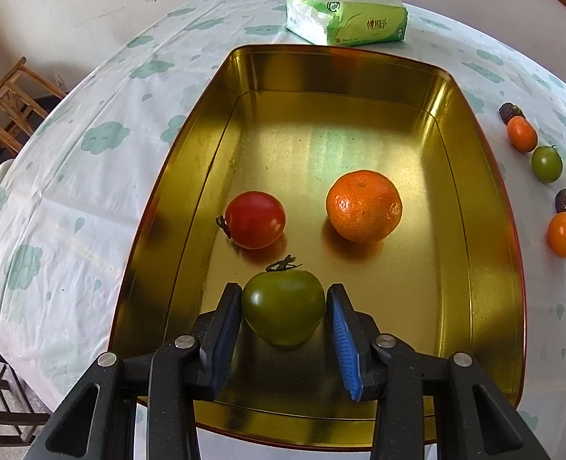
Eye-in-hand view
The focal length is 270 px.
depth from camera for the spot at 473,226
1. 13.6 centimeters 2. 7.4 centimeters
1
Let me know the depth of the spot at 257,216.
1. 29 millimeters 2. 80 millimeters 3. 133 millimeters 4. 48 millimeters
3
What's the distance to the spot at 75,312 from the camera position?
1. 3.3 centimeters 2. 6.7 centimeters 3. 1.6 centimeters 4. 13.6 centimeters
4
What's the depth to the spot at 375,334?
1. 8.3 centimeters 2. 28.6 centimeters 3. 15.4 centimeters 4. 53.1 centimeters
1
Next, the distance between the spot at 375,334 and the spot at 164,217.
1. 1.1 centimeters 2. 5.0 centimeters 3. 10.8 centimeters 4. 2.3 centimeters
3
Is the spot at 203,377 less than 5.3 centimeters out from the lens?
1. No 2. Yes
1
